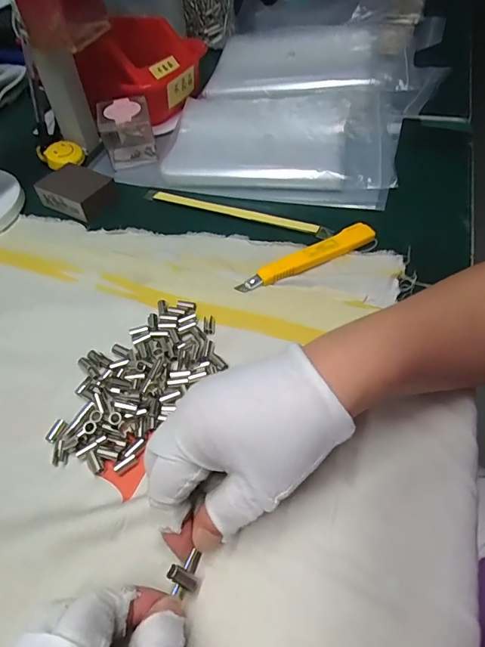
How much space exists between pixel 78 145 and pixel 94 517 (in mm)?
442

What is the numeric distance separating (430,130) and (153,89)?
0.33m

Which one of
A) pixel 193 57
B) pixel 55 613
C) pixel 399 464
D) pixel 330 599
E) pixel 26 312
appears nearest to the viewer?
pixel 55 613

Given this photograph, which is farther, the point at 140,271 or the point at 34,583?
the point at 140,271

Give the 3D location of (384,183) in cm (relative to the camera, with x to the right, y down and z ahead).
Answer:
(13.7, -13.5, 41.8)

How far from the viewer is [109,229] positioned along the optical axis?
16.86 inches

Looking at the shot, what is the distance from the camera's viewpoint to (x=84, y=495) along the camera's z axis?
261 millimetres

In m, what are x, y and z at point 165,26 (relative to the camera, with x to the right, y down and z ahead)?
(-0.103, -0.396, 0.578)

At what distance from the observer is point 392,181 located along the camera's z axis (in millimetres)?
417

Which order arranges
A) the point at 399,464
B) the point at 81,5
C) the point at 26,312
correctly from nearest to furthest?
the point at 399,464, the point at 26,312, the point at 81,5

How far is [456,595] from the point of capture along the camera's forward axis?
21.6 centimetres

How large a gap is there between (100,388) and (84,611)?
141 millimetres

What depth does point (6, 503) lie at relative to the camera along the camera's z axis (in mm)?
257

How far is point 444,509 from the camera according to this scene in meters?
0.24

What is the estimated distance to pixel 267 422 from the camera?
20.8 centimetres

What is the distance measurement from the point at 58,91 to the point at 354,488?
1.643ft

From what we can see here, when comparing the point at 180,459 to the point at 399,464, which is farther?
the point at 399,464

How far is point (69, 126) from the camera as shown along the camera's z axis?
1.678ft

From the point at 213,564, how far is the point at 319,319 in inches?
7.24

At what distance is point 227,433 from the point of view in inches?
8.19

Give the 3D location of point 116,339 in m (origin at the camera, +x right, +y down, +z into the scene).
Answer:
(-0.096, 0.012, 0.332)
